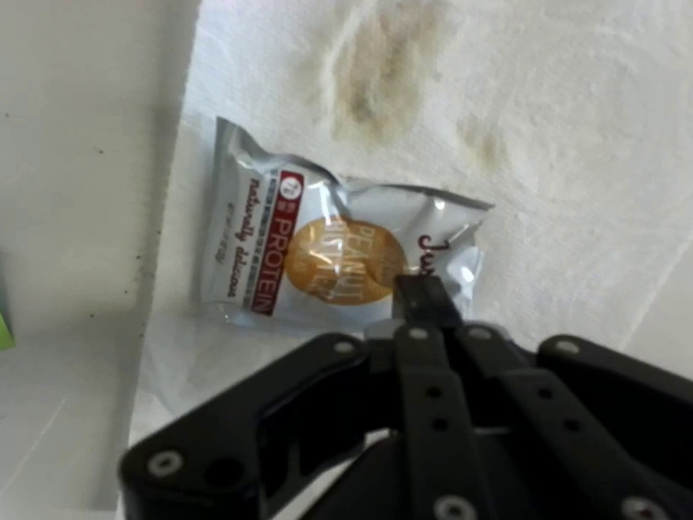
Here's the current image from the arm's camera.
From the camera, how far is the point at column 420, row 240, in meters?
Around 0.177 meters.
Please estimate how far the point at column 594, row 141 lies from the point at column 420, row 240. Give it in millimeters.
That's roughly 67 millimeters.
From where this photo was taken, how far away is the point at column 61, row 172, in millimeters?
The camera is 173 millimeters from the point at column 61, row 172.
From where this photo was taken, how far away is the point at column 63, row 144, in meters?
Looks like 0.169 meters.
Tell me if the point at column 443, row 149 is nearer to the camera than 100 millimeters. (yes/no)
no
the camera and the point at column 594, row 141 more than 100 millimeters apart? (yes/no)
yes
